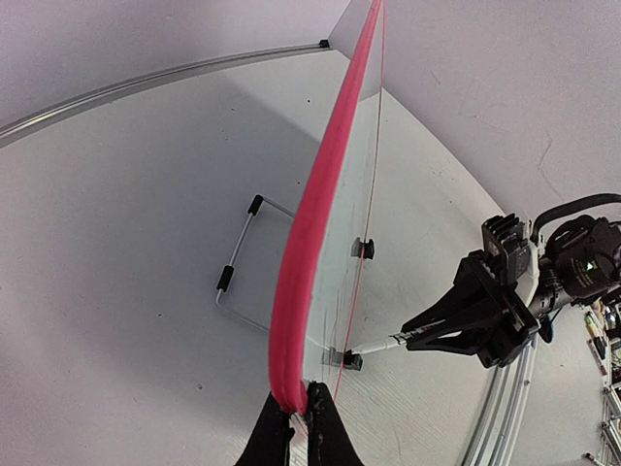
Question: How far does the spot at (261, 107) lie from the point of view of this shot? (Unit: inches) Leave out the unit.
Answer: 20.7

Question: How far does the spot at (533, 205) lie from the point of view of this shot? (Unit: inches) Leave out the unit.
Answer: 28.2

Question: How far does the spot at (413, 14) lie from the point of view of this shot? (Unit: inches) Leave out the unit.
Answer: 26.6

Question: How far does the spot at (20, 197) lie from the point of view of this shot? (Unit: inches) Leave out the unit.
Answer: 10.8

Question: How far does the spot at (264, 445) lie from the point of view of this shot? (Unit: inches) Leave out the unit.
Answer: 2.4

